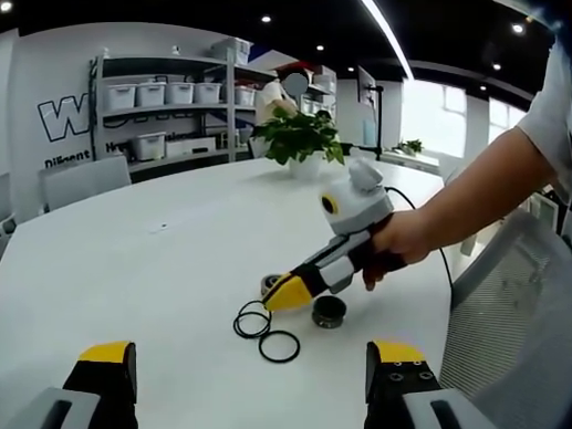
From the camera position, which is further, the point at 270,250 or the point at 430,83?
the point at 430,83

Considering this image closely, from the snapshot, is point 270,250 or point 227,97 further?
point 227,97

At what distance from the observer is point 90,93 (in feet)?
4.938

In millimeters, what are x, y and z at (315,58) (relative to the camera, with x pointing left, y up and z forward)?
(-755, 3509, 4363)

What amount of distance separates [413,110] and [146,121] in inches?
215.11

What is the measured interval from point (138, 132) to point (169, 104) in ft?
2.220

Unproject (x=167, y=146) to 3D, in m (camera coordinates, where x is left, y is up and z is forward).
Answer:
(1.267, 0.777, 2.256)

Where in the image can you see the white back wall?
[34,62]

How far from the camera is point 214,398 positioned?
0.516 feet

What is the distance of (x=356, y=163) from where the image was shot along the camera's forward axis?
255mm

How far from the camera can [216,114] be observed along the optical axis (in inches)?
114.81

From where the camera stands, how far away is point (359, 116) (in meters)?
5.267

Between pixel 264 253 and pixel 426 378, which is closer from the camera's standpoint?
pixel 426 378

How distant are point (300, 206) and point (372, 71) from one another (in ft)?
19.694

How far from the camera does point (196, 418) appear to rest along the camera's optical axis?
0.439 ft

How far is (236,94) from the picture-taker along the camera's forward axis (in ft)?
8.649

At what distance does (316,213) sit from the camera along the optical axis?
60.8cm

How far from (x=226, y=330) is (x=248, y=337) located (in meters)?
0.029
